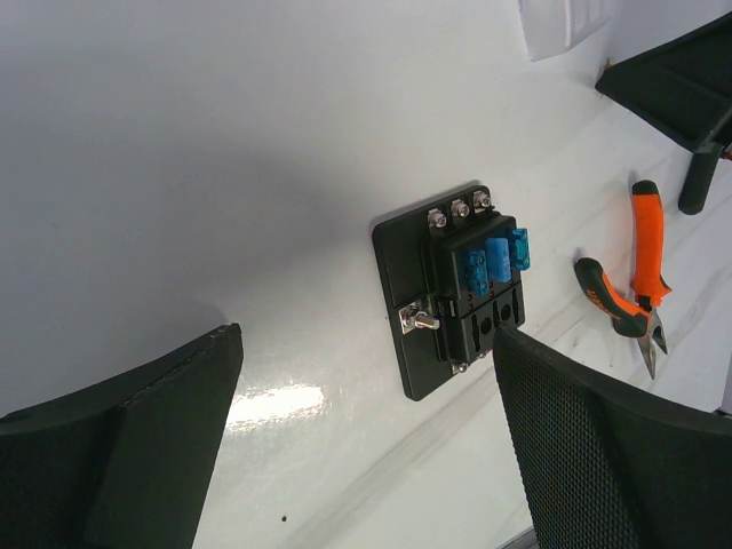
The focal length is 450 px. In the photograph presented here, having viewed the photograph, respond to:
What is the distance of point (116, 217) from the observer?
0.409 feet

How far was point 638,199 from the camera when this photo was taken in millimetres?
310

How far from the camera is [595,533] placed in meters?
0.083

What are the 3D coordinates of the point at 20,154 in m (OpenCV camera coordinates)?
(-0.086, -0.030, 0.110)

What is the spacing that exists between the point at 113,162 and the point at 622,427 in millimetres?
134

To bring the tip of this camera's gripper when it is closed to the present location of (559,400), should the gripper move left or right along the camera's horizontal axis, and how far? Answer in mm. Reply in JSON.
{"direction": "right", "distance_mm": 49}

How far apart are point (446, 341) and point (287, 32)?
0.450 ft

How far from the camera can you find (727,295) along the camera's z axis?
50.6 centimetres

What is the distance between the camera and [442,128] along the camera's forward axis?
0.195 meters

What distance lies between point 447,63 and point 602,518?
17.5 centimetres

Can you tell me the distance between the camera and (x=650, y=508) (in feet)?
0.219

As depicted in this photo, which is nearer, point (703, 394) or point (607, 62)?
point (607, 62)

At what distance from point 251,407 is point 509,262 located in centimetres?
12.0

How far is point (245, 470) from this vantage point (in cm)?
16.3

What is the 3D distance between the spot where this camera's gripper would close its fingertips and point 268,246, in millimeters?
40

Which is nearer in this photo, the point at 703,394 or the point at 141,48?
the point at 141,48

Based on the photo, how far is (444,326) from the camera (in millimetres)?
199

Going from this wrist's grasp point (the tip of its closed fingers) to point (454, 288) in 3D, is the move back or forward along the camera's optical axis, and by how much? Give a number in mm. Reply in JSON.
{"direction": "forward", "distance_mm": 39}

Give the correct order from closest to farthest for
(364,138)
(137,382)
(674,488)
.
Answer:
(674,488) < (137,382) < (364,138)

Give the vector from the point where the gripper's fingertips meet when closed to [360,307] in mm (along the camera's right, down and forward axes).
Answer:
(4, -5, 34)

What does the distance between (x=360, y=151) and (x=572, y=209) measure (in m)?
0.164

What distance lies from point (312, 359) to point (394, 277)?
0.047 meters

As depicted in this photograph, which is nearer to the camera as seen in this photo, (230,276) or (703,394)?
(230,276)

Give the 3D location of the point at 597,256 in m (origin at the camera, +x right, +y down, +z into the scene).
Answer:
(0.157, -0.013, 0.302)

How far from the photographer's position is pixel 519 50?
0.720 ft

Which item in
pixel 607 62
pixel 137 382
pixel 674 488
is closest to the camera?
pixel 674 488

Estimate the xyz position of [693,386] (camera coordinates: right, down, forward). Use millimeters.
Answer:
(355, 119, 480)
